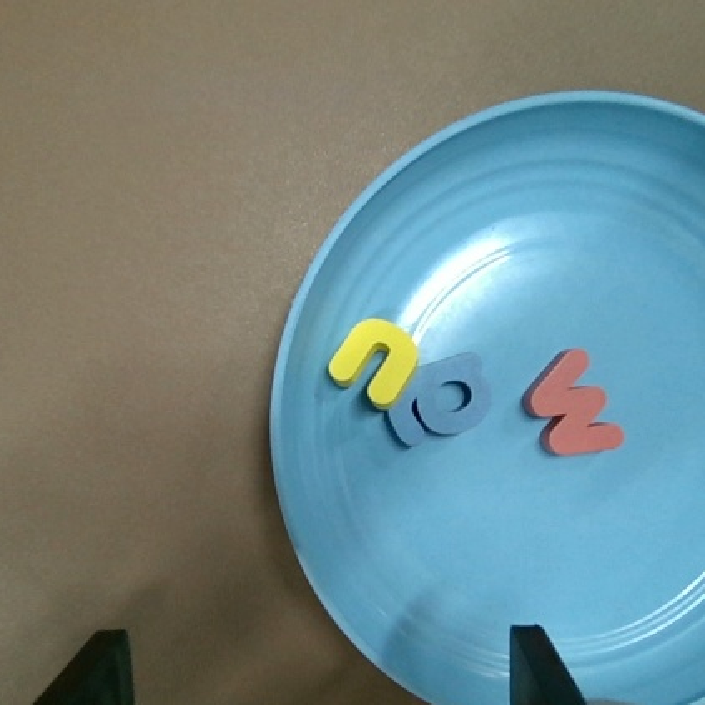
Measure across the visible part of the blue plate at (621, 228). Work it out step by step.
Physical size ~ 18.9 cm
Edge pixels: (562, 93), (593, 698)
Size in pixels = sqrt((593 - 562)**2 + (698 - 93)**2) = 606 px
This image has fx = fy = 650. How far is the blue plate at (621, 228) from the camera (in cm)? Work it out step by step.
Depth = focal length * physical size / size in pixels = 650 * 18.9 / 606 = 20.3 cm
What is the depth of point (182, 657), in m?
0.208
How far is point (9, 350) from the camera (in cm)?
19.6
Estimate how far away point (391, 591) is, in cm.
20.4
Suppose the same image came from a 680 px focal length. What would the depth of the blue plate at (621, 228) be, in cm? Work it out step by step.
Depth = focal length * physical size / size in pixels = 680 * 18.9 / 606 = 21.2 cm
